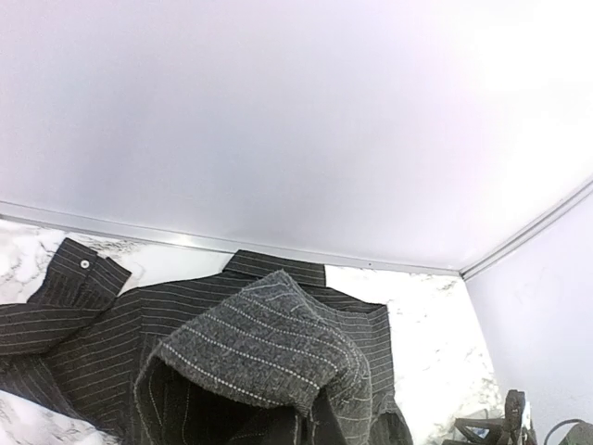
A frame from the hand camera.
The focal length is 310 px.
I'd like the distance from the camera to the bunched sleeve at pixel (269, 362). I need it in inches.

3.3

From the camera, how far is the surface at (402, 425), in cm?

43.7

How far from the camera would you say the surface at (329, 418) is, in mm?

67

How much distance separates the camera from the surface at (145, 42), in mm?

227

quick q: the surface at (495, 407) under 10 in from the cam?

no

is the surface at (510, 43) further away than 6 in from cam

yes

